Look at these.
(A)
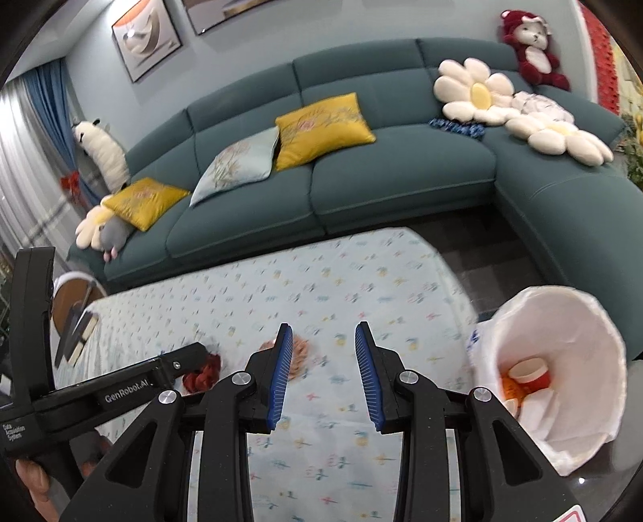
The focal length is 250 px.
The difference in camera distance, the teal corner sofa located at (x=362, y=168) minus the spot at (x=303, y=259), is 312 mm.
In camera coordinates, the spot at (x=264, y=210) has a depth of 859 mm.
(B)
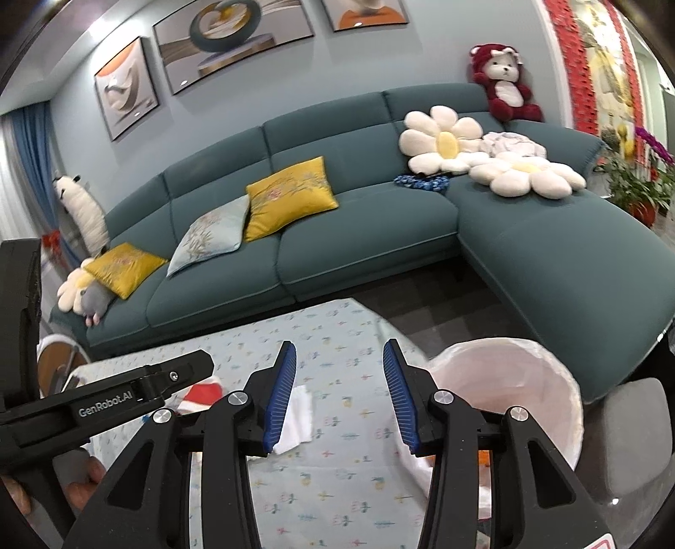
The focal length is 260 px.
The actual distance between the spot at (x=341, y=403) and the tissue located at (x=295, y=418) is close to 73 mm.
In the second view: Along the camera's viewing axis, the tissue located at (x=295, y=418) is 349 mm out.
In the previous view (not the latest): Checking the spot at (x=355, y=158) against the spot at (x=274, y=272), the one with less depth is the spot at (x=274, y=272).
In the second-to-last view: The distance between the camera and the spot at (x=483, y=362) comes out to 209 mm.
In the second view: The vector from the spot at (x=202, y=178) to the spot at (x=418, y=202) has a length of 1217 mm.
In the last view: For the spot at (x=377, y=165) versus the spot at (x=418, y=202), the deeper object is the spot at (x=377, y=165).
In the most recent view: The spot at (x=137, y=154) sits 1232 mm from the camera.
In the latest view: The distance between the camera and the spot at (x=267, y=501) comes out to 252 mm.
